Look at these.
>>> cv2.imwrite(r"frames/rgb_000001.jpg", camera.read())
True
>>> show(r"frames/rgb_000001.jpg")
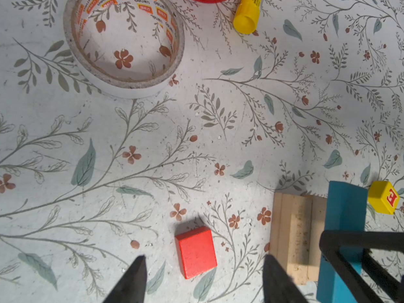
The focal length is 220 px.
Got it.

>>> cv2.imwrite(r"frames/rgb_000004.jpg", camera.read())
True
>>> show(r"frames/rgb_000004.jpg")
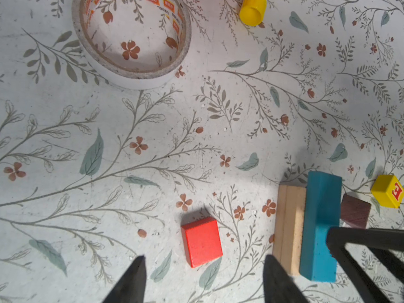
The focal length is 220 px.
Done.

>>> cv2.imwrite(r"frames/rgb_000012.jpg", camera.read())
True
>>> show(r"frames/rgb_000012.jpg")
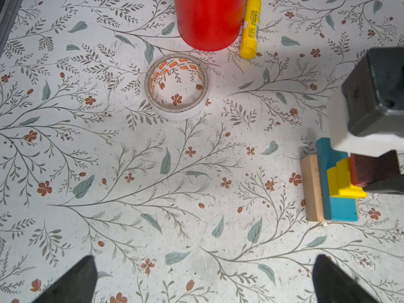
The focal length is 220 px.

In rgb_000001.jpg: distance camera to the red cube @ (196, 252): 0.187m
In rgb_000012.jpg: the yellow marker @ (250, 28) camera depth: 0.330m
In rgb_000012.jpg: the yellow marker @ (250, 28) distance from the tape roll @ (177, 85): 0.140m
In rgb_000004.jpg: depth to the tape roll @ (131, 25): 0.194m
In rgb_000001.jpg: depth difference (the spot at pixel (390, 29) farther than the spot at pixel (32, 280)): 0.189m
